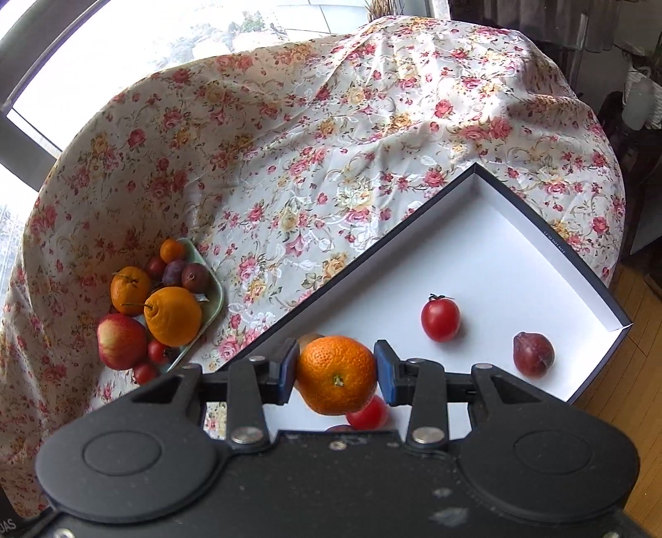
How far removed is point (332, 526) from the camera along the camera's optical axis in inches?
1.36

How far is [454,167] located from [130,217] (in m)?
0.411

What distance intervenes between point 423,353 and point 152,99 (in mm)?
441

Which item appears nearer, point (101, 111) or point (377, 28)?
point (101, 111)

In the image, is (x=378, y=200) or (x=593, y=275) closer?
(x=593, y=275)

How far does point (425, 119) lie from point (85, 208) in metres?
0.445

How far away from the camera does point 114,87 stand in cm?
207.9

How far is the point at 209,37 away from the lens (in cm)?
244.8

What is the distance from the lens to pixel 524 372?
213 mm

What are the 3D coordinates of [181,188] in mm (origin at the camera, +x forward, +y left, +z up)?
(368, 215, 113)

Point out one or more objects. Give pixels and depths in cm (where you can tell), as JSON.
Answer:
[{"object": "black box", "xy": [496, 256], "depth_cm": 26.8}, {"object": "wooden floor", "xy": [637, 372]}, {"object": "mandarin", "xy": [336, 375], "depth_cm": 11.5}, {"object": "plum", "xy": [533, 354], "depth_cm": 20.5}]

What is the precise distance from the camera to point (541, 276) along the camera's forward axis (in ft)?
0.815

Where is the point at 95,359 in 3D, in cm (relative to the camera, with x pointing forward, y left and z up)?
(37.9, 40.6, -14.6)

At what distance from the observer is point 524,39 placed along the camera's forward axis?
304 millimetres

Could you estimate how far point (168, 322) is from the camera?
0.291 m

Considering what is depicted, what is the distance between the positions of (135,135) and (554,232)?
47.9cm

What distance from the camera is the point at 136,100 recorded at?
292mm

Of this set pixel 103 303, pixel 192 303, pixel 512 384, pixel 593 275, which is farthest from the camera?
pixel 103 303
